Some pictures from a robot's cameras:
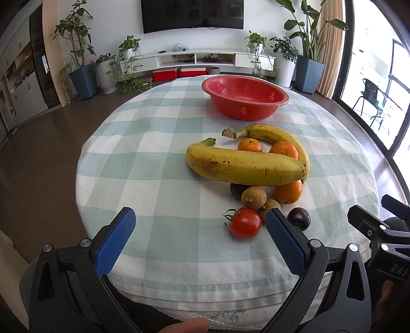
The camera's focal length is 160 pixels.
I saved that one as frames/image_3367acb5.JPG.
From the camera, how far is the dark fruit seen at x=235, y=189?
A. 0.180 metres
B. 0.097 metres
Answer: A
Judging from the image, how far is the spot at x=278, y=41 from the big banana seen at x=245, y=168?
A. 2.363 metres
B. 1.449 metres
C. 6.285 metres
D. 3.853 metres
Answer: A
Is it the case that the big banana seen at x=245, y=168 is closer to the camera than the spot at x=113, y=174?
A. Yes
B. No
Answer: A
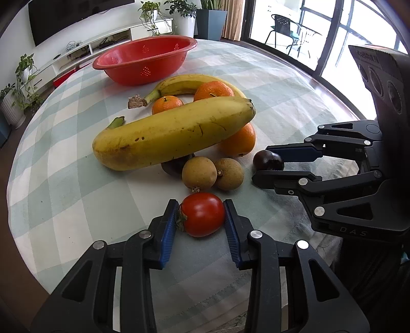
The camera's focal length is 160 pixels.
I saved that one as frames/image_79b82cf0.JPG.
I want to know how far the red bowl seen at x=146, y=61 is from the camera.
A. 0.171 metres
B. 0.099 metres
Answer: A
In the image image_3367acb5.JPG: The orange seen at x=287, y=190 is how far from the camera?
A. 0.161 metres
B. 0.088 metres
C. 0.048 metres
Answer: A
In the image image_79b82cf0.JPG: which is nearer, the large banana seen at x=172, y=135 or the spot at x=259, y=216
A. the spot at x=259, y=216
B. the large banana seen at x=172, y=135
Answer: B
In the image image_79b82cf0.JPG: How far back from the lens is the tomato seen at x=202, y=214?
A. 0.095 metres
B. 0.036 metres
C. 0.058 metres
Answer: A
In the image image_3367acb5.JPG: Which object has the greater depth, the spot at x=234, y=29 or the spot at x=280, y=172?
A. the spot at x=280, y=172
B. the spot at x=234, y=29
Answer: B
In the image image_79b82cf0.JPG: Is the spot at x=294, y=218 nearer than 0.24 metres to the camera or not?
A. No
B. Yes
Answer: B
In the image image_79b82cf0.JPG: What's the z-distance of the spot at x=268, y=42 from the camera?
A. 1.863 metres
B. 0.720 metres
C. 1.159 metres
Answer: A
